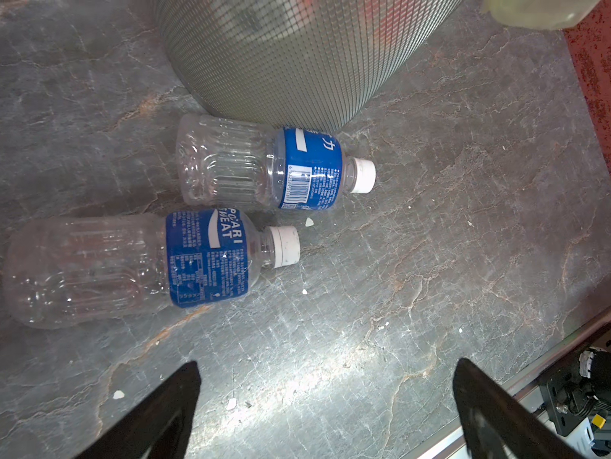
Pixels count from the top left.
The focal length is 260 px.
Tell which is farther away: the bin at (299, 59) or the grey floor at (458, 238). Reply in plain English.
The farther one is the grey floor.
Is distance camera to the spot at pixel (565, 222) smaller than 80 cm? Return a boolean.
true
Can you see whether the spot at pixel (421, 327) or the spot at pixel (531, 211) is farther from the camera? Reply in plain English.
The spot at pixel (531, 211) is farther.
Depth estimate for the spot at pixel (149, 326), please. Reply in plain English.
About 21.0 cm.
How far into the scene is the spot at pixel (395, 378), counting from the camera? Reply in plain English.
Somewhere near 25.9 cm.
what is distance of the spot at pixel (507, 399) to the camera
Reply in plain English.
About 6.8 cm from the camera.
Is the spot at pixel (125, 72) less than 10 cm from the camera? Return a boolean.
false
